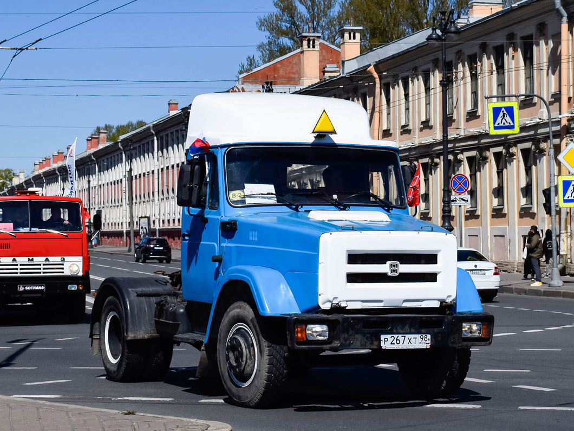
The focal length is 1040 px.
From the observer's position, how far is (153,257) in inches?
2388

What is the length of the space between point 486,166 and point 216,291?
34.4 m

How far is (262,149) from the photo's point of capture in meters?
9.96

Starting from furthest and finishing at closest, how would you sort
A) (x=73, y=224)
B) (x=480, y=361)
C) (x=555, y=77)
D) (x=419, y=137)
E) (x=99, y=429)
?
(x=419, y=137) > (x=555, y=77) > (x=73, y=224) > (x=480, y=361) > (x=99, y=429)

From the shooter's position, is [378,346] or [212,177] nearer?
[378,346]

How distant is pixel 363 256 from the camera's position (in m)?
8.65

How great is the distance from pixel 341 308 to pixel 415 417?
3.60ft

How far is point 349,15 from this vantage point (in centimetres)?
6835

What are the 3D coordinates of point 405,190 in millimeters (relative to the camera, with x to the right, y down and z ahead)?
(1172, -252, 10328)

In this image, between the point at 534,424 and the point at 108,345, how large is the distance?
528 centimetres

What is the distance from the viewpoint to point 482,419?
334 inches

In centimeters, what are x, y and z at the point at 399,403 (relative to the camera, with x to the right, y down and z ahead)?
(103, 172, 952)

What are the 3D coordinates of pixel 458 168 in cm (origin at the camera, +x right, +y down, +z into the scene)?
(747, -203, 4545)

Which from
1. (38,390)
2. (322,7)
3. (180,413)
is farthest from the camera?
(322,7)

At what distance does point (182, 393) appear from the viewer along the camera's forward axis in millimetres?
10375

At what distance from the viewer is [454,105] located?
45.8 metres

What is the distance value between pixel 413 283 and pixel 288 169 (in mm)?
1850

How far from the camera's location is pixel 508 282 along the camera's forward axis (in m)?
33.7

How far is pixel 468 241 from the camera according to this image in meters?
44.6

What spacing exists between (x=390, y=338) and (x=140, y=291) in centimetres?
354

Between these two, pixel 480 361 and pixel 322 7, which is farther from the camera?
pixel 322 7

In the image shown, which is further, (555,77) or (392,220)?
(555,77)

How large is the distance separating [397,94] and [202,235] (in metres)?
42.3
